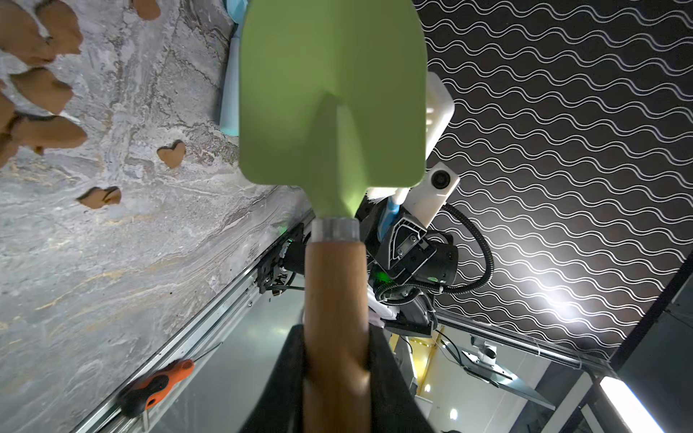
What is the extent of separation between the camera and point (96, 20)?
0.542ft

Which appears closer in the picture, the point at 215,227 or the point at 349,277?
the point at 349,277

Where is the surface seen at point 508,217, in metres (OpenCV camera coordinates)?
(0.472, 0.032, 0.684)

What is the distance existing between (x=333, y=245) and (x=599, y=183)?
32.50 inches

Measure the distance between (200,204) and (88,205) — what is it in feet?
0.366

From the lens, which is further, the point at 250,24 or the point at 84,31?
the point at 84,31

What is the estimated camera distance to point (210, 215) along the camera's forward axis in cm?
31.2

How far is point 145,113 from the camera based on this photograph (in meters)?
0.209

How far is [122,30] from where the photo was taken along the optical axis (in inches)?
7.11

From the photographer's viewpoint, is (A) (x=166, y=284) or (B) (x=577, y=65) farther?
(B) (x=577, y=65)

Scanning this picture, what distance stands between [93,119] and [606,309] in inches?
43.94

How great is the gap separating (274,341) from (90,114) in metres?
0.607

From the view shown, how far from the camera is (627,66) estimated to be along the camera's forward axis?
52.7 cm

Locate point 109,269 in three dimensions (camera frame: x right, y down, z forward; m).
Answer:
(-0.200, 0.052, 0.209)

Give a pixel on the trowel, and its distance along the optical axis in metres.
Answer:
(332, 94), 0.094 metres

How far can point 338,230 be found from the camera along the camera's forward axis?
0.284 ft

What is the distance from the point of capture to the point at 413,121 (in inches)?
3.79

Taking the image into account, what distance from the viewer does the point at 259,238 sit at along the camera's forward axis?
1.474 ft
